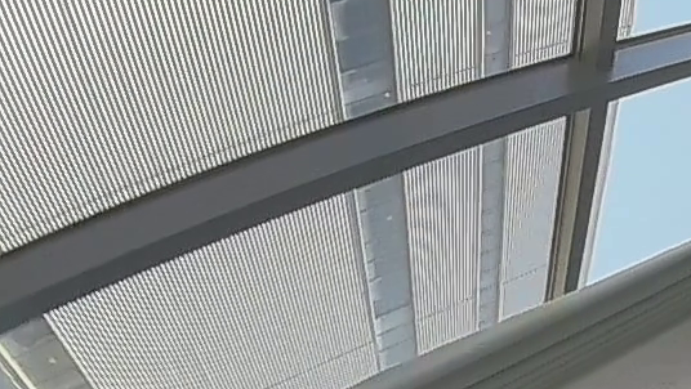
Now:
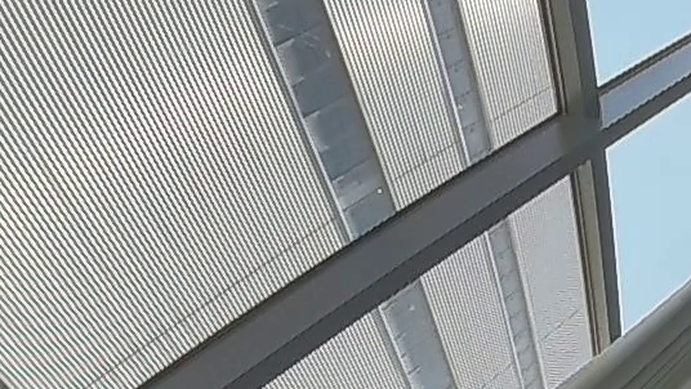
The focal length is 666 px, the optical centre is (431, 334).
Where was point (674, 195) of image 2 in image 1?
[666, 166]
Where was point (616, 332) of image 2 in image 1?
[573, 284]
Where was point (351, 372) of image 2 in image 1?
[311, 260]
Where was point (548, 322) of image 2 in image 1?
[518, 265]
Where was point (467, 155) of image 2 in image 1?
[480, 76]
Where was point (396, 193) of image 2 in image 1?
[401, 96]
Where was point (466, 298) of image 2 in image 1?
[444, 220]
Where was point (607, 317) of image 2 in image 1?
[568, 267]
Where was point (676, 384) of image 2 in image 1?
[620, 353]
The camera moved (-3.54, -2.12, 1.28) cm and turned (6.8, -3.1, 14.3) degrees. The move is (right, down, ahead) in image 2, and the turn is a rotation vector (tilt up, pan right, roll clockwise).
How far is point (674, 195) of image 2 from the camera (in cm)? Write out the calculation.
Same point in image 1: (666, 166)
Lens distortion: too large to triangulate
Depth by eye ~ 220.8 cm
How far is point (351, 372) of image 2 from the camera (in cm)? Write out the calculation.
Same point in image 1: (311, 260)
Lens distortion: small
With the camera's turn undone = (311, 260) rotated by (-6.8, 3.1, -14.3) degrees = (343, 366)
Disparity in x = 343 - 351 = -8 px, too small to triangulate
Depth by eye ~ 161.7 cm
